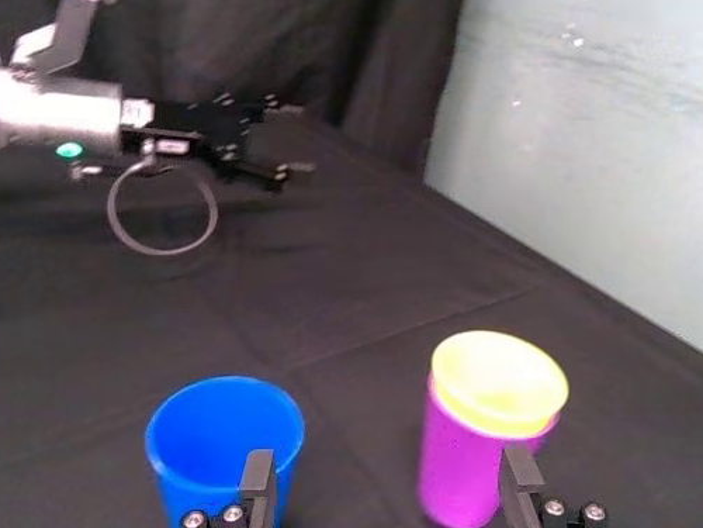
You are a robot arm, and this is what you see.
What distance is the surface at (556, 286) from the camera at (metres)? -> It's roughly 0.539m from the lens.
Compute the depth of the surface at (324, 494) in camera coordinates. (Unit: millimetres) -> Around 302mm.
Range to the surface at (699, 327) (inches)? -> 28.3in, roughly.
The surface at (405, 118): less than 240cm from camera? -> Yes
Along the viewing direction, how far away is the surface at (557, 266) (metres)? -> The surface at (557, 266) sits about 0.575m away.
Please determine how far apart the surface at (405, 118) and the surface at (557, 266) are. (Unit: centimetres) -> It comes to 47.6cm.
